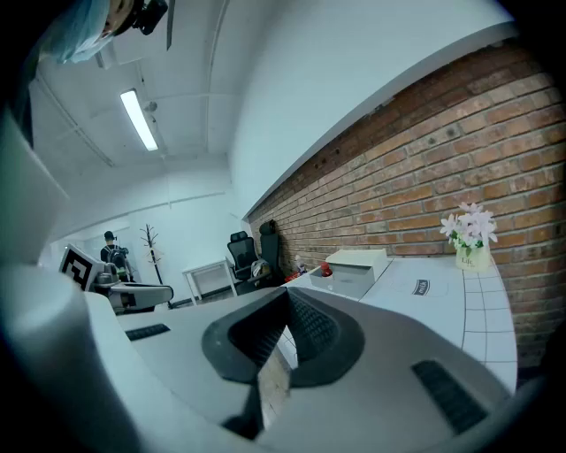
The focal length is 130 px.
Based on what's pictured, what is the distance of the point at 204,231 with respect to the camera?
2612 millimetres

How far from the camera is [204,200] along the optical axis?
269.6 cm

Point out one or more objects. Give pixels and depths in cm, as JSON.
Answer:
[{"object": "bottle", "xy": [325, 268], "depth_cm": 50.3}]

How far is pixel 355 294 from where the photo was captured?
1.267 ft

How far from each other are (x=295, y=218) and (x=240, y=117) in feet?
5.829

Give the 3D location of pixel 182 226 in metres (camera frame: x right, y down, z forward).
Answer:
(-2.163, 0.038, 2.433)

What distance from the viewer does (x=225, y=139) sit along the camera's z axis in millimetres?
2541

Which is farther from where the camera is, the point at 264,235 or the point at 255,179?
the point at 264,235

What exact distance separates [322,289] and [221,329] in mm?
534

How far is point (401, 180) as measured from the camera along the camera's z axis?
1.465ft

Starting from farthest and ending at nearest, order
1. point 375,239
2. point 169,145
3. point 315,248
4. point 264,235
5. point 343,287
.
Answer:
point 169,145 > point 264,235 > point 315,248 > point 375,239 > point 343,287

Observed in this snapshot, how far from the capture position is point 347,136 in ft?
2.001

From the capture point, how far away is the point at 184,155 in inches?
102.61

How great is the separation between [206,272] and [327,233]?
2.645m

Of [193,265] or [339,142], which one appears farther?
[193,265]

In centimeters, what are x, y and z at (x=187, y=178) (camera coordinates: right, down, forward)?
(-222.5, -106.0, 259.4)

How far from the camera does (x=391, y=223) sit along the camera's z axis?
1.737 feet

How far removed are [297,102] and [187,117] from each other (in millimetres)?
2344
